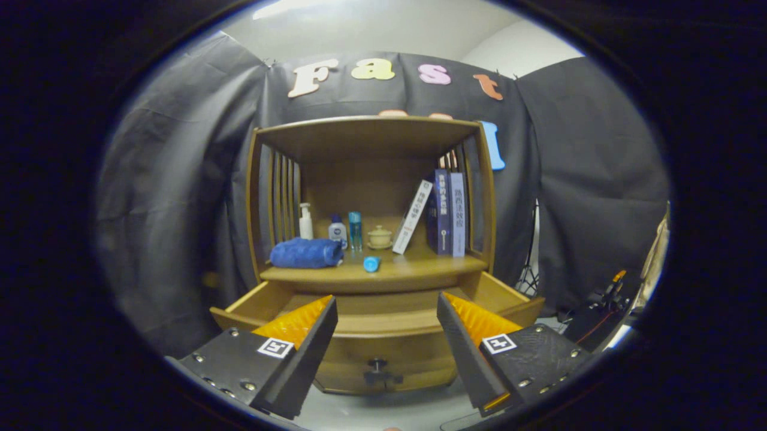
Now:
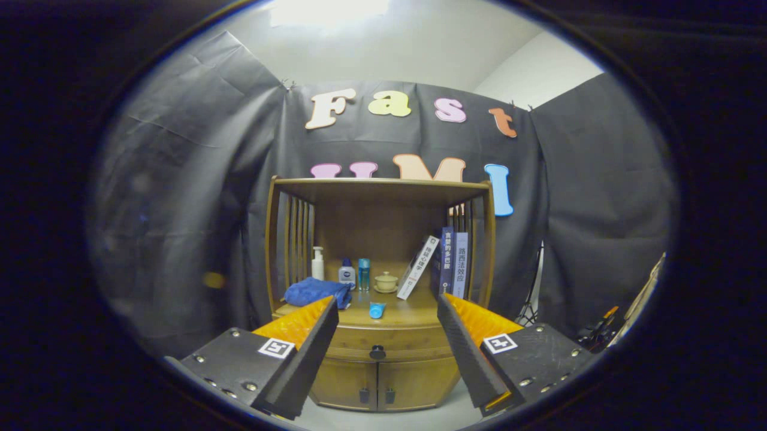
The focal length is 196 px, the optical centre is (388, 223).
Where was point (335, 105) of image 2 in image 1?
[317, 74]
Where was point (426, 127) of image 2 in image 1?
[411, 88]
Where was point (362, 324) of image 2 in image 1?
[357, 279]
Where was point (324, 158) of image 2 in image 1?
hidden
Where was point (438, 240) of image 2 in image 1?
[432, 185]
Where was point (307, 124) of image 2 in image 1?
[289, 93]
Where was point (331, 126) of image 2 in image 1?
[314, 92]
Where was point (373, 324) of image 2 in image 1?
[369, 278]
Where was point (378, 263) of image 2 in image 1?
[370, 218]
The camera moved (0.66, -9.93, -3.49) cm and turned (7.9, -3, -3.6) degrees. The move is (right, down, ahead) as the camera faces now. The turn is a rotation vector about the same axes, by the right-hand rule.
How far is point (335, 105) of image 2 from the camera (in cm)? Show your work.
Same point in image 1: (317, 74)
Lens distortion: too large to triangulate
Estimated depth ≈ 91.4 cm
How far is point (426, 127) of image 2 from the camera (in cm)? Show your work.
Same point in image 1: (411, 88)
Lens distortion: too large to triangulate
Estimated depth ≈ 90.9 cm
